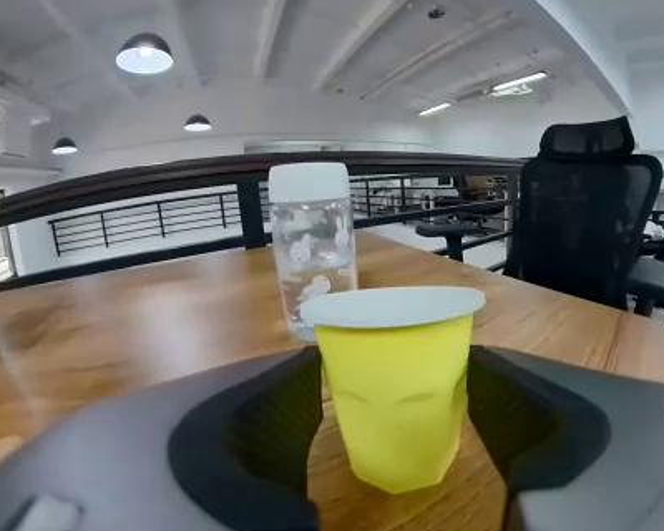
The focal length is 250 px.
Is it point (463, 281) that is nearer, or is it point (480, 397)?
point (480, 397)

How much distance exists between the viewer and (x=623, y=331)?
0.13m

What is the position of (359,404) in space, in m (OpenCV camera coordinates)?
(0.008, 0.049, 0.085)

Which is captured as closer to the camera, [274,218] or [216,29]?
[274,218]

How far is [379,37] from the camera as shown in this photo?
3250 mm

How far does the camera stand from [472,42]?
111.25 inches

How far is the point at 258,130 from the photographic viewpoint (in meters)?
5.80

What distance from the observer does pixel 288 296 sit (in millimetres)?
218

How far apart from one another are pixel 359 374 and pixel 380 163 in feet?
2.65

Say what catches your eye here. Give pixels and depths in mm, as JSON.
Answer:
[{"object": "yellow cup", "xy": [394, 379], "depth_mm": 76}]

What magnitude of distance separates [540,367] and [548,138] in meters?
1.04

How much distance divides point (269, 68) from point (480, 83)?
482.8 centimetres

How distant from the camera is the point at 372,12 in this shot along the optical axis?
2734 mm

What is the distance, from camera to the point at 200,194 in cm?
566.8

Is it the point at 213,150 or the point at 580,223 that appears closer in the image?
the point at 580,223

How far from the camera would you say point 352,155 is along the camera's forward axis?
762 millimetres

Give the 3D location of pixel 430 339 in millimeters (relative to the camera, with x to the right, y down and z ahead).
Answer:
(30, 24, 74)

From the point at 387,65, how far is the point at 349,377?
19.891 ft
